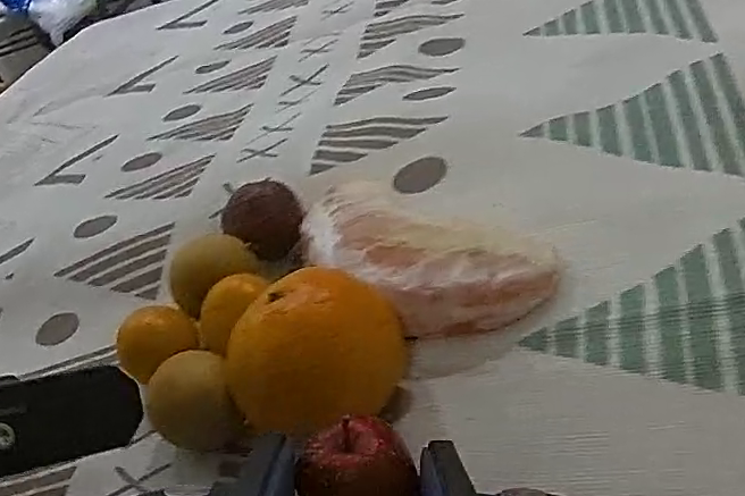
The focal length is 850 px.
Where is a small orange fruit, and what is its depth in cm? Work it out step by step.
Position in the image: (316, 352)
Edges: (228, 373), (399, 325)
Span in the image = sqrt((399 - 228)**2 + (373 - 325)**2) = 178 px
Physical span ~ 4.1 cm
Depth = focal length * physical span / span in the image = 850 * 4.1 / 178 = 19.6 cm
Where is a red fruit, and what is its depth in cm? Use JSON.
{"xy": [360, 485], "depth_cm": 12.6}
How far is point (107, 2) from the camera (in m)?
1.771
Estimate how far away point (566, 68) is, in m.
0.294
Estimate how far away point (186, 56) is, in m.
0.448
